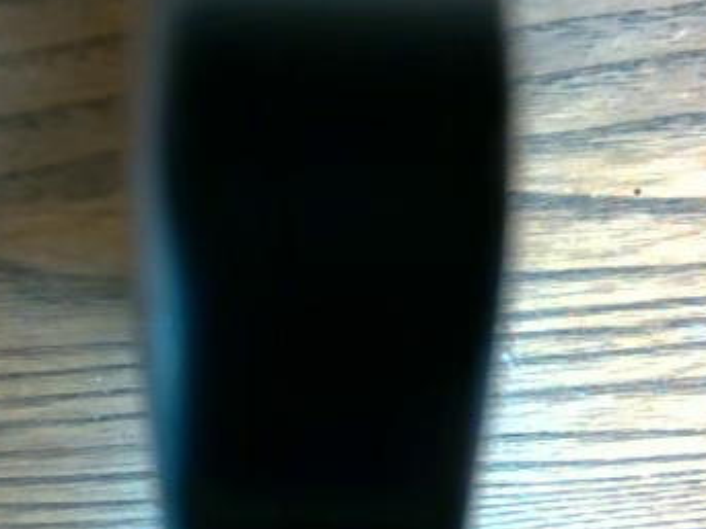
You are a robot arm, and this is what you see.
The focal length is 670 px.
### When you look at this picture and think about how far things are from the camera, which would you say is nearer, the surface at (554, 435) or the surface at (626, 79)?
(1) the surface at (554, 435)
(2) the surface at (626, 79)
(2)

### Give an estimate of the distance between the surface at (626, 79) and the surface at (507, 453).
(1) 6 centimetres
(2) 11 centimetres
(1)

### How far are the surface at (554, 435) and the surface at (674, 346) from each other?
(1) 2 centimetres
(2) 4 centimetres
(3) 6 centimetres
(1)

### the camera and the surface at (507, 453) more than 7 centimetres apart?
(1) Yes
(2) No
(1)

